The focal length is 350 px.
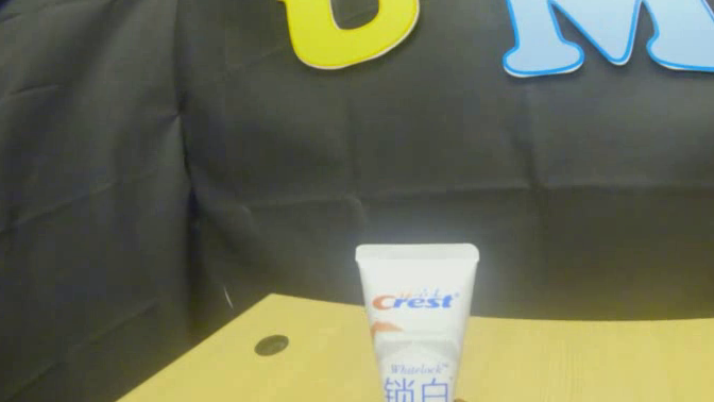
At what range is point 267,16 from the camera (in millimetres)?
645

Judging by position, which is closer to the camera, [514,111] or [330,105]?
[514,111]

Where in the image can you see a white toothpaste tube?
(417, 358)

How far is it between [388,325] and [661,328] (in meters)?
0.417

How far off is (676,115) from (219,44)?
94.0cm

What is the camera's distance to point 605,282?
370mm

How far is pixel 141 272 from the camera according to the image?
0.795 meters

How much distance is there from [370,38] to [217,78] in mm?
427

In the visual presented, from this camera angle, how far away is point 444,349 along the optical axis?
9.6cm

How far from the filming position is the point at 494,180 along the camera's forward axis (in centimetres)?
46.2

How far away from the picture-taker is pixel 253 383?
0.360 metres

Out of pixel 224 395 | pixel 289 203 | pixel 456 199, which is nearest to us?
pixel 224 395

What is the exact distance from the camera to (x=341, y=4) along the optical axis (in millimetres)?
551

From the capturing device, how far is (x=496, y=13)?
1.369 ft

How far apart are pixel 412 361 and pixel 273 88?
0.682m

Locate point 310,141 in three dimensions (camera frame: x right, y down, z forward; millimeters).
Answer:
(-89, -127, 632)

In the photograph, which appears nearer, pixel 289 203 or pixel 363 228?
pixel 363 228

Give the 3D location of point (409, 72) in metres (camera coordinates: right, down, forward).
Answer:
(0.075, -0.237, 0.513)
